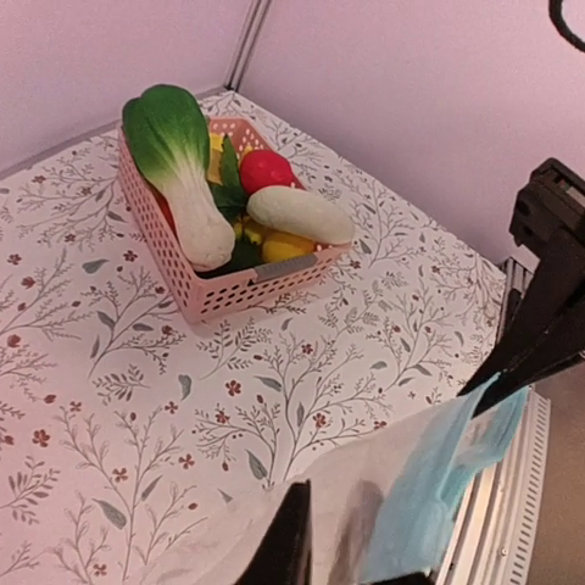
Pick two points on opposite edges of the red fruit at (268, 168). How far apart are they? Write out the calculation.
Actual size ≈ 6.4 cm
Opposite edges: (240, 175), (289, 164)
Apparent size = √((289 - 240)² + (175 - 164)²) = 50 px
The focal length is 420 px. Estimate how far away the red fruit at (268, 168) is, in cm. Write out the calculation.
Depth = focal length × actual size / apparent size = 420 × 6.4 / 50 = 53.8 cm
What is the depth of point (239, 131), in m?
0.60
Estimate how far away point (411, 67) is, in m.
0.71
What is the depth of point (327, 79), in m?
0.79
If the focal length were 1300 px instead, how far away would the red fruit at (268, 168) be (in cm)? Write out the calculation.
Depth = focal length × actual size / apparent size = 1300 × 6.4 / 50 = 166.4 cm
